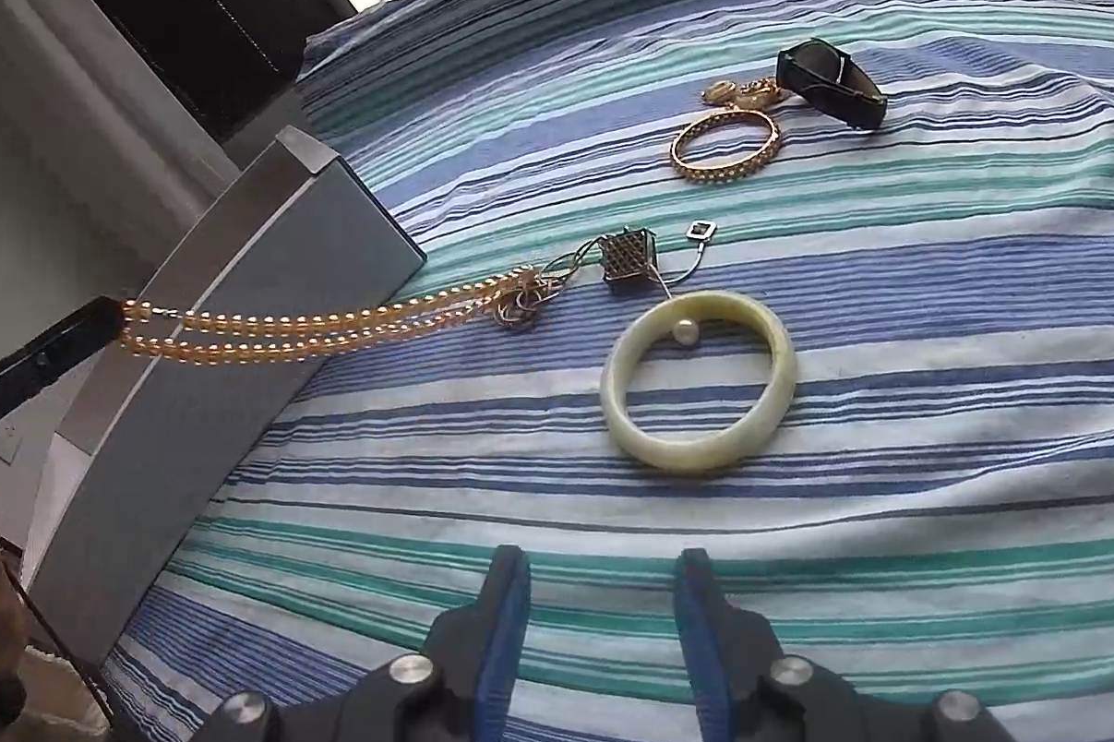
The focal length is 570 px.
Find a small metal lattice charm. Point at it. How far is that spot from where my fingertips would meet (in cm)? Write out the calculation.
Where the fingertips would meet: pixel (604, 566), depth ≈ 12.9 cm
Small metal lattice charm: pixel (630, 257), depth ≈ 26.8 cm
Forward = object depth − fingertip depth = 26.8 − 12.9 = 13.9 cm
Right of the fingertips ≈ 1.4 cm
Down from the fingertips ≈ -11.0 cm
Total distance = √(forward² + right² + down²) = √(13.9² + 1.4² + (-11.0)²) = 17.8 cm
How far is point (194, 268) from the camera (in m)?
0.500
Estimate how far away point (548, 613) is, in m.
0.197
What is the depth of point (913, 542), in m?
0.154
